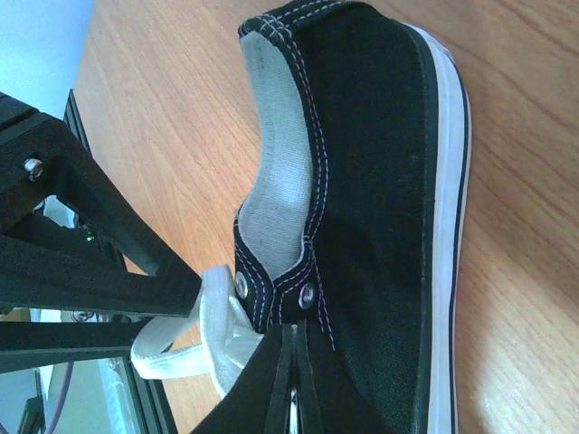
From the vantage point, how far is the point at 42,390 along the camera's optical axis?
67.0 centimetres

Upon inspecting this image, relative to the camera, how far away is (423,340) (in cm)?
11.1

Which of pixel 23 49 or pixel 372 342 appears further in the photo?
pixel 23 49

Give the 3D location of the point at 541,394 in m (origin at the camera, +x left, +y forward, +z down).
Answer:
(-0.078, 0.109, 0.056)

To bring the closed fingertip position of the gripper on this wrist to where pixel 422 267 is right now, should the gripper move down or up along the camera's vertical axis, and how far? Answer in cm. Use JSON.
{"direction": "up", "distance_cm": 1.8}

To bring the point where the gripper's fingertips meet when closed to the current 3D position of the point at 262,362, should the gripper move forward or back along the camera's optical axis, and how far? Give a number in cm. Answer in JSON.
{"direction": "back", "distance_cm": 2.6}

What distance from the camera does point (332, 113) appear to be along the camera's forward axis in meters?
0.12

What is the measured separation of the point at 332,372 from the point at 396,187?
66 mm

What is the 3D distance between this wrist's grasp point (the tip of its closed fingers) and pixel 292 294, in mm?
26

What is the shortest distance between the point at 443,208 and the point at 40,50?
623mm

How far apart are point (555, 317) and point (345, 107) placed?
0.304 feet

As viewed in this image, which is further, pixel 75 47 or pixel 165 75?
pixel 75 47

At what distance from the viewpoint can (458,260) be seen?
123 mm

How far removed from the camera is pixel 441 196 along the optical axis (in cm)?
11.2

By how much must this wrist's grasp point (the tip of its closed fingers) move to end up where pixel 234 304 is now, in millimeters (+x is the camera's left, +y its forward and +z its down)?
(19, 23, -4)

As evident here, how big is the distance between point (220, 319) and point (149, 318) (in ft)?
0.12

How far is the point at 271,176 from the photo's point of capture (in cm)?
13.4

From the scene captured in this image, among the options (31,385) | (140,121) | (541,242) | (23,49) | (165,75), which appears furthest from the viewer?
(31,385)

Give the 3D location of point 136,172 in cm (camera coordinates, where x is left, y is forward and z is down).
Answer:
(15.1, 34.7, -4.3)

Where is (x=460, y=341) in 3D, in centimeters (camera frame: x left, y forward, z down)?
(-6.2, 12.7, 4.5)

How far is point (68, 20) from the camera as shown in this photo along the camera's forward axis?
0.50m

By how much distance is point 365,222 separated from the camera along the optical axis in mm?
120

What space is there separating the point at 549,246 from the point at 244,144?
0.544 feet

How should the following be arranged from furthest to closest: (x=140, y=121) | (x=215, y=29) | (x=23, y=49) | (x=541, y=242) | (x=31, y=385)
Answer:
1. (x=31, y=385)
2. (x=23, y=49)
3. (x=140, y=121)
4. (x=215, y=29)
5. (x=541, y=242)

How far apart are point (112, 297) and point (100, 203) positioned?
0.04 meters

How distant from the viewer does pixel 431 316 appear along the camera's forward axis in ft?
0.37

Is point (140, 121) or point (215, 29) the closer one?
point (215, 29)
